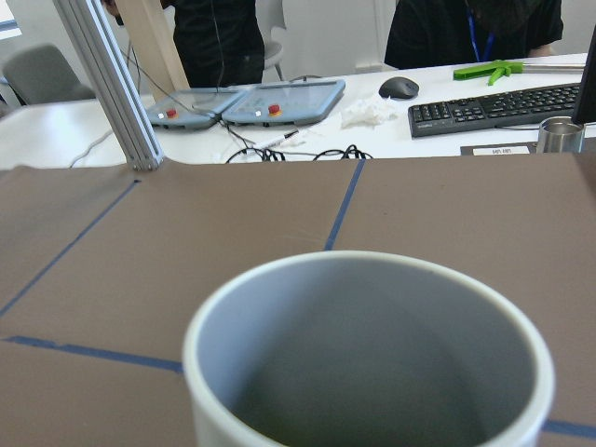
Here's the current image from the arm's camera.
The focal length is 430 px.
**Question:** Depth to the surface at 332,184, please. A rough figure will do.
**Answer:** 634 mm

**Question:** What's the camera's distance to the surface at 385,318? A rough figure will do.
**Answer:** 121 mm

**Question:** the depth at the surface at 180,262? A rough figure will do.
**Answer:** 560 mm

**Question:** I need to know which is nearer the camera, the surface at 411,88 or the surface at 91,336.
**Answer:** The surface at 91,336

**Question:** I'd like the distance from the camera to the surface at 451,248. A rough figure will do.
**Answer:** 480 mm

